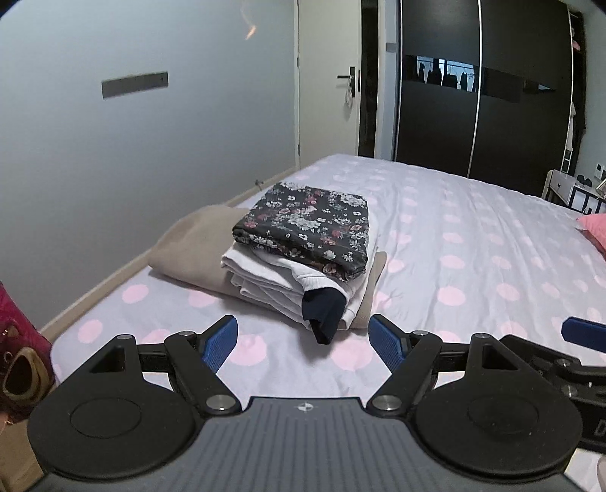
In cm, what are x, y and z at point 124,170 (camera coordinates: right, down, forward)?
(-91.5, -42.8, 120.2)

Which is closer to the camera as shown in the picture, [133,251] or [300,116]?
[133,251]

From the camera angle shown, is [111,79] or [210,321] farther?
[111,79]

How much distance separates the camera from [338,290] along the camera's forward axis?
1.385 ft

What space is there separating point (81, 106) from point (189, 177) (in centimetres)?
82.3

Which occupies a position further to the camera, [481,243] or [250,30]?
[250,30]

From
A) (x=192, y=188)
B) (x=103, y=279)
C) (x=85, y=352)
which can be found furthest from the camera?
(x=192, y=188)

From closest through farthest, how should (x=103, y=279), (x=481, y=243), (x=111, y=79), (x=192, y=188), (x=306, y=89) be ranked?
(x=481, y=243), (x=111, y=79), (x=103, y=279), (x=192, y=188), (x=306, y=89)

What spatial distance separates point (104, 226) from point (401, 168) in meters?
1.557

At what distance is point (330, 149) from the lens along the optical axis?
221.9 centimetres

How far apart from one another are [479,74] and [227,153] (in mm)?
1987

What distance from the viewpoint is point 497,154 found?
69.29 inches

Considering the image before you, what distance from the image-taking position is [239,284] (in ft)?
1.667

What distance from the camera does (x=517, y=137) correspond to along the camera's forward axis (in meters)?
1.598

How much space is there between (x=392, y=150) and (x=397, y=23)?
1116 mm

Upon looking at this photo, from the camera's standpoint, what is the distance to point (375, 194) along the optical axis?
3.399 feet

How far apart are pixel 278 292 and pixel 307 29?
7.521ft

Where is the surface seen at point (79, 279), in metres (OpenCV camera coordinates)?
(-1.150, 0.126, 1.118)

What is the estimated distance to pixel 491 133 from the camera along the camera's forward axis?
1.711 meters

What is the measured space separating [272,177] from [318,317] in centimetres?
201.6

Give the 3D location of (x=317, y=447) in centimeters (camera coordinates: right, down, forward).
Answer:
(0.3, 4.0, 4.9)

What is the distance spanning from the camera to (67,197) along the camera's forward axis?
957mm

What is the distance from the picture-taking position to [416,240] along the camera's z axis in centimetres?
75.0
